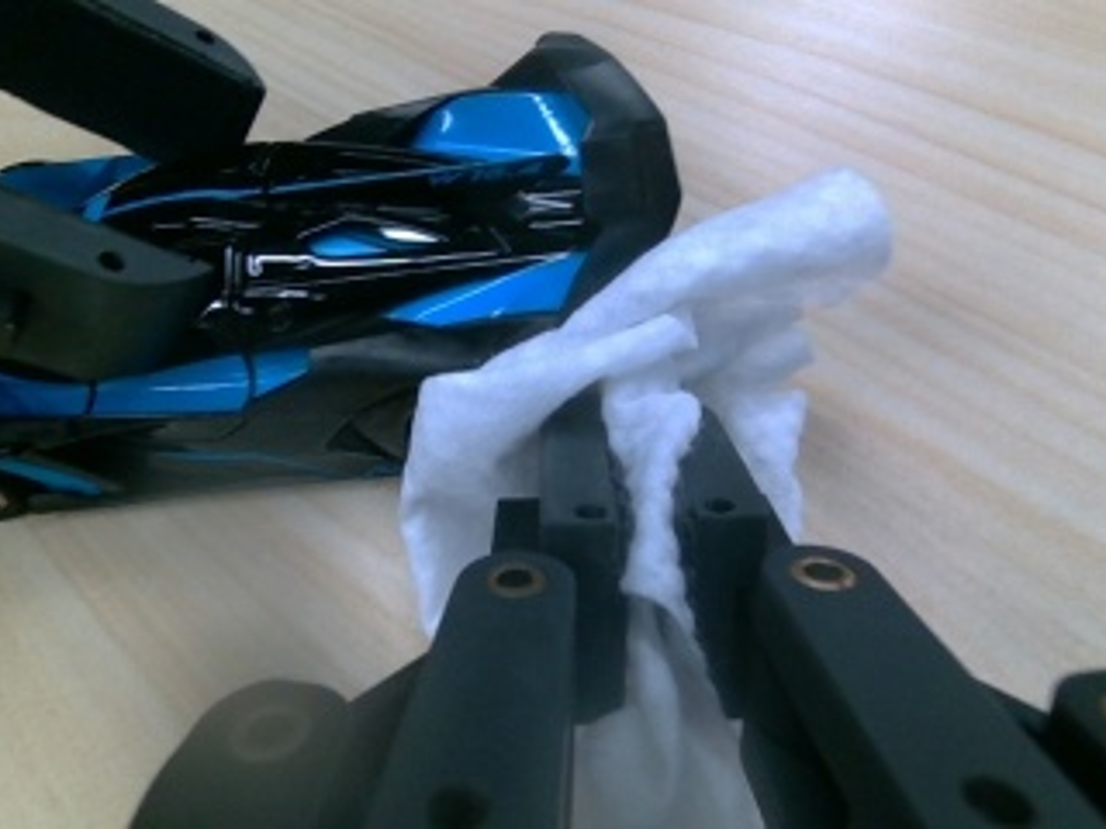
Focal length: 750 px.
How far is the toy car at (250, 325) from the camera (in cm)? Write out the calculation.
Real size ~ 5.2 cm
Opposite edges: (228, 146), (270, 479)
Apparent size = sqrt((270 - 228)**2 + (479 - 146)**2) = 336 px
Depth = focal length * real size / apparent size = 750 * 5.2 / 336 = 11.6 cm
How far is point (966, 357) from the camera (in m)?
0.120
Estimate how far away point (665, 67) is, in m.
0.170
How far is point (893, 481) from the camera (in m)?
0.110
